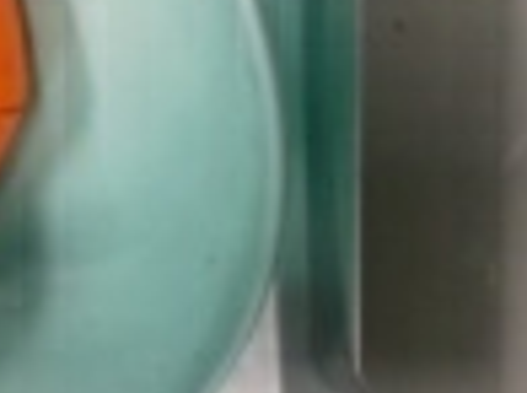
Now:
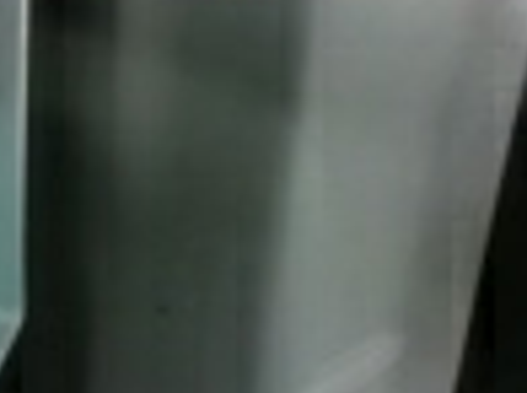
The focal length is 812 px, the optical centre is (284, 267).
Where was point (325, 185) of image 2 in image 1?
out of view
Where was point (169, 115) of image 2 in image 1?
out of view
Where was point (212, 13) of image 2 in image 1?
out of view
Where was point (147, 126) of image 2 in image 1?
out of view
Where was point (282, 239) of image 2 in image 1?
out of view
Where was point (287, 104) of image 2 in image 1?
out of view
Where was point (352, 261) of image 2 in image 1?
out of view
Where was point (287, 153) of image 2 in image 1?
out of view
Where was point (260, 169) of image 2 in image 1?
out of view
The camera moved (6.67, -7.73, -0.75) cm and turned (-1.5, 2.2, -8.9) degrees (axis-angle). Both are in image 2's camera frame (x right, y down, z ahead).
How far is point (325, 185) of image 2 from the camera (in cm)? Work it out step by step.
Match in image 1: out of view, so can't triangulate
Depth ≈ 19.5 cm
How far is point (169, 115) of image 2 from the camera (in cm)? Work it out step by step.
Match in image 1: out of view, so can't triangulate
Depth ≈ 20.4 cm
